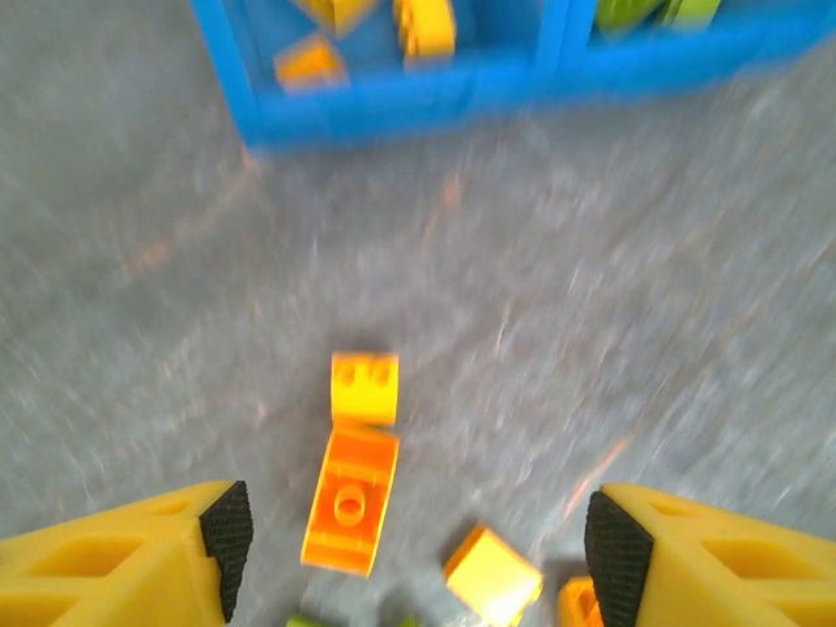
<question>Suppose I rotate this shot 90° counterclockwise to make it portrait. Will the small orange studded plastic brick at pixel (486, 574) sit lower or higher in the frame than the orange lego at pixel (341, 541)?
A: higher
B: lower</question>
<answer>A</answer>
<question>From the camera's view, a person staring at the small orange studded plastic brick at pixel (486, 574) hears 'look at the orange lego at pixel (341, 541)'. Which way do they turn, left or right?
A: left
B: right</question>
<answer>A</answer>
